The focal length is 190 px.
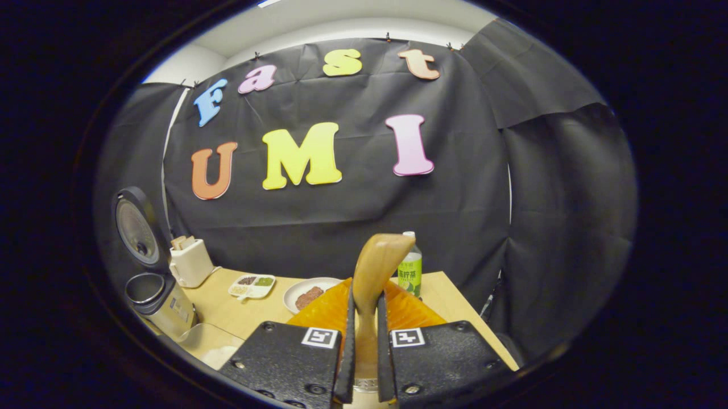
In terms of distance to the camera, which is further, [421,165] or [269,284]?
[421,165]

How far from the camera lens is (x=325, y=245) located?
0.731 meters

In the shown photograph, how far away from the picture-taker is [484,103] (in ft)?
1.934

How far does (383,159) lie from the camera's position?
69.8 cm

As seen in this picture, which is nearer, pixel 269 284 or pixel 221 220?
pixel 269 284

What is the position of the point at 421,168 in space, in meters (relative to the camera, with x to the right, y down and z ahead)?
(0.229, -0.180, 0.682)

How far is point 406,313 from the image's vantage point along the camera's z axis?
0.287 ft

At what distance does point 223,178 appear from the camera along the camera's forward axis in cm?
66.9

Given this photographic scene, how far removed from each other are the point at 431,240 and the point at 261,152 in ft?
2.823

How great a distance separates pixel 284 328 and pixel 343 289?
0.209ft

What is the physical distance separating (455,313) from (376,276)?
0.388m

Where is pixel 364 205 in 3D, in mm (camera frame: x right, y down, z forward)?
(6, -14, 712)

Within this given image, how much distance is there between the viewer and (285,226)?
71.4 centimetres

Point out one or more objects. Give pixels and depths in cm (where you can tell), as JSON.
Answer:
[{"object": "white box", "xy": [190, 262]}, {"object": "cooker", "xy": [162, 304]}, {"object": "wooden spoon", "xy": [372, 278], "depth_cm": 10.2}]

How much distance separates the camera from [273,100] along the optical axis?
0.645 m

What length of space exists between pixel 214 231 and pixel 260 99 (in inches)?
30.54

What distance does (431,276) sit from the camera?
0.529 m
